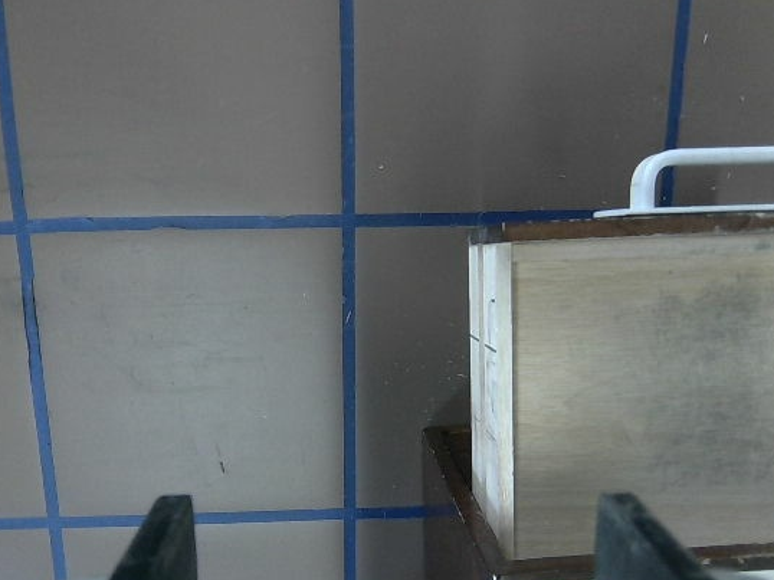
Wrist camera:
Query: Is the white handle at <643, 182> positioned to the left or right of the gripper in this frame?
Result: Right
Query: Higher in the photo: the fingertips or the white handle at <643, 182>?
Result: The white handle at <643, 182>
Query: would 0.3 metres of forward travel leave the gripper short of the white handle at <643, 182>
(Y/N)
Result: N
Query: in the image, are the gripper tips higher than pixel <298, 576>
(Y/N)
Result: Y
